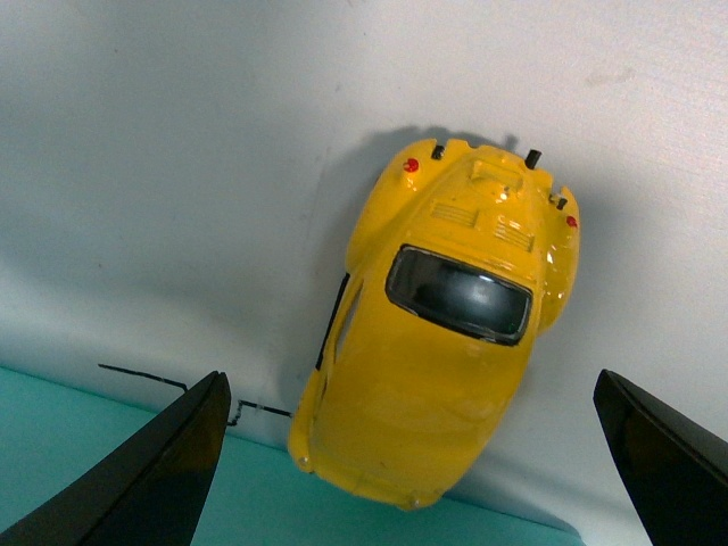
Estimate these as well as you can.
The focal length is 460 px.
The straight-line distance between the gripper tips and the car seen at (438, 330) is two centimetres.
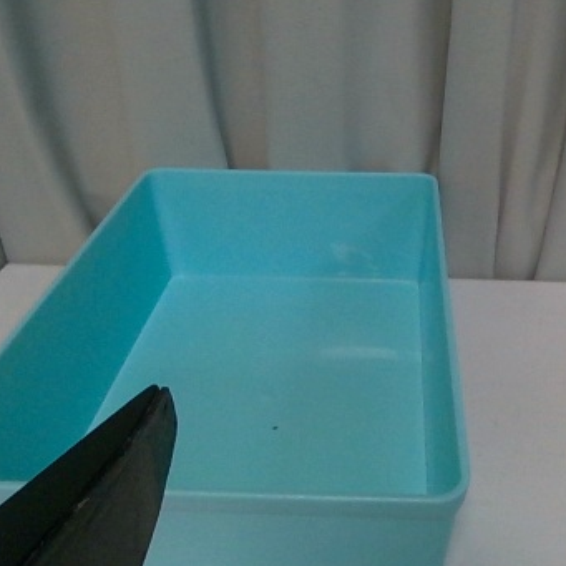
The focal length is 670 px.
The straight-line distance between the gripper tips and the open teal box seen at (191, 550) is twenty-three centimetres.
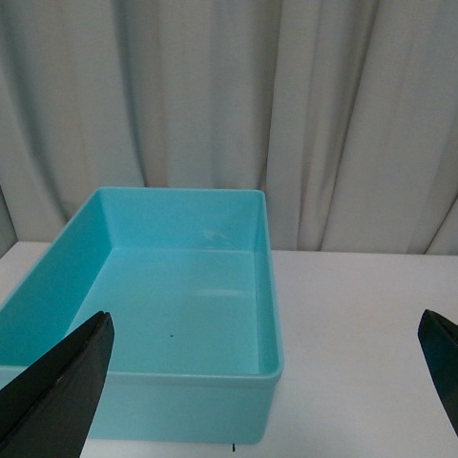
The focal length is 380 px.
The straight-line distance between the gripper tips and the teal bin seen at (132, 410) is twenty-four centimetres.
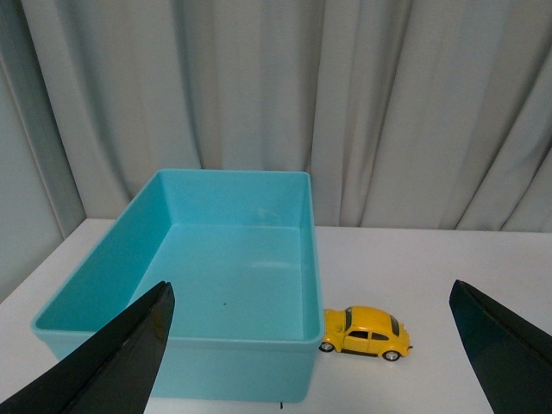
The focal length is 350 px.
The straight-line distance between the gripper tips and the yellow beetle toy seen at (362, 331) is twenty-nine centimetres.
